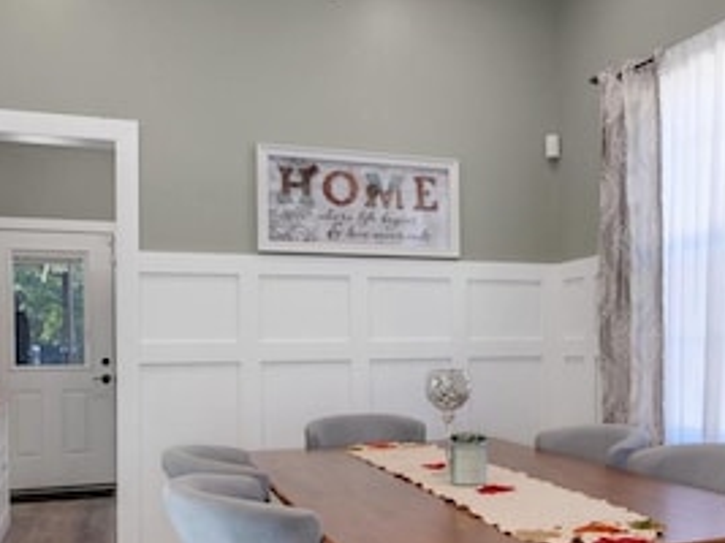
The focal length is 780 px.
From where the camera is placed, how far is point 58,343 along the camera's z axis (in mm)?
6362

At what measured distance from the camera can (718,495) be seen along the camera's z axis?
190 centimetres

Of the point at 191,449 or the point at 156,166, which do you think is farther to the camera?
the point at 156,166

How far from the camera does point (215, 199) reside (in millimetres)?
3721

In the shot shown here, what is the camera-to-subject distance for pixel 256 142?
12.4 feet

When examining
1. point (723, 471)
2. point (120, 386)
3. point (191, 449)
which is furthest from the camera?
point (120, 386)

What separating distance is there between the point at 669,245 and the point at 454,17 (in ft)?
5.61

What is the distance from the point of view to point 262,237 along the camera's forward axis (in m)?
3.73

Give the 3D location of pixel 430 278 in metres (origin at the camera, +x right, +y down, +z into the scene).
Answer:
(0.36, 0.04, 3.93)

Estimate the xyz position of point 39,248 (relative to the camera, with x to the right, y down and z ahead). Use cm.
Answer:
(-240, -14, 630)

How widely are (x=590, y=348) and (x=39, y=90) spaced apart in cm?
271

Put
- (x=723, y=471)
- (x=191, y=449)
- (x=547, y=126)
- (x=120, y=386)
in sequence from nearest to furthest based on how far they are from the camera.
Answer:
(x=723, y=471)
(x=191, y=449)
(x=120, y=386)
(x=547, y=126)

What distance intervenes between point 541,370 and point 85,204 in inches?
157

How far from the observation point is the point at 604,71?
3.62 meters

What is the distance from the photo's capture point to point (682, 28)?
10.5ft

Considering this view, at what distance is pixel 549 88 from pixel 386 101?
92cm

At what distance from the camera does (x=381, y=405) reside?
3.80m

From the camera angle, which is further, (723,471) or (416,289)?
(416,289)

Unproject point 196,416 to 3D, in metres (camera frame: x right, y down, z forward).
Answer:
(-0.73, 0.67, 3.58)

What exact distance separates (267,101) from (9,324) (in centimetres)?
343

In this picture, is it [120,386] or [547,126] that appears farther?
[547,126]

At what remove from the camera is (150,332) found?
11.7ft

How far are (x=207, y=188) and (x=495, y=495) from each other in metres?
2.27
